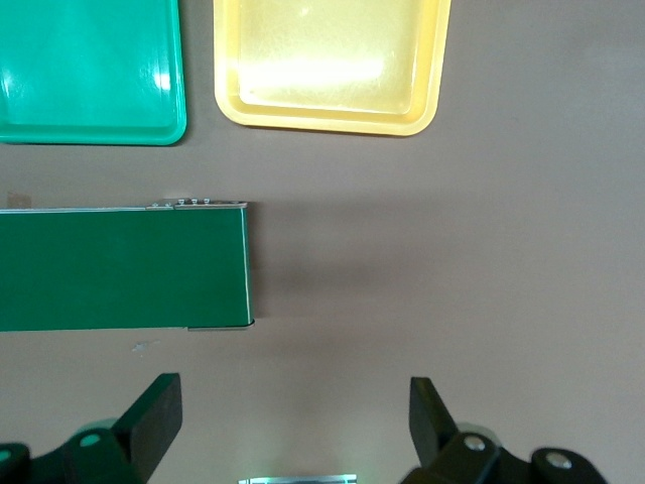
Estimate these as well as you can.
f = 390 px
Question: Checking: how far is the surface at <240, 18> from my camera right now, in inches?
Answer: 18.0 inches

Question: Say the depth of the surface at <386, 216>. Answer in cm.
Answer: 53.2 centimeters

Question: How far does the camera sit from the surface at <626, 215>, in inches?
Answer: 21.5 inches

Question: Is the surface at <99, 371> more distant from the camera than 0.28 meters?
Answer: Yes

